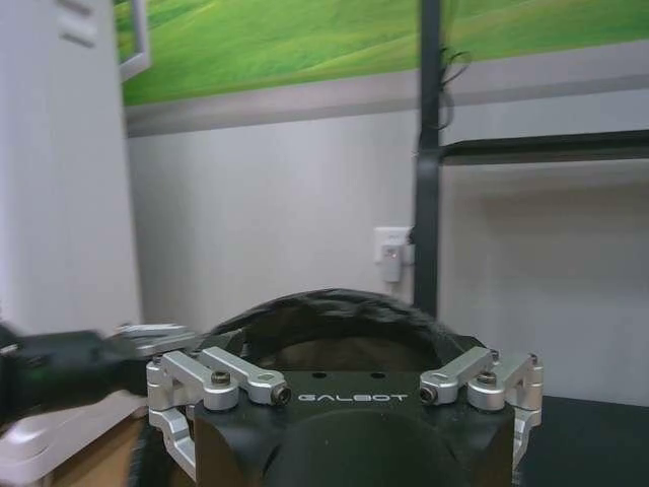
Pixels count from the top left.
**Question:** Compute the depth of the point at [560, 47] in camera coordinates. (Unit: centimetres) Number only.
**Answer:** 75.5

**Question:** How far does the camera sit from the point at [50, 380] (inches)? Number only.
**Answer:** 8.8

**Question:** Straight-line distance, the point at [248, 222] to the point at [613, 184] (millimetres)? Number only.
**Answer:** 800

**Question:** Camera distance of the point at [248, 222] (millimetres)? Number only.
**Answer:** 1034

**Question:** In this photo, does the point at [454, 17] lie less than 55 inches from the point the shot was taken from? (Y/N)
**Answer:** Y.

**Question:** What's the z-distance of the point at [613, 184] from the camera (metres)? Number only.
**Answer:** 0.758

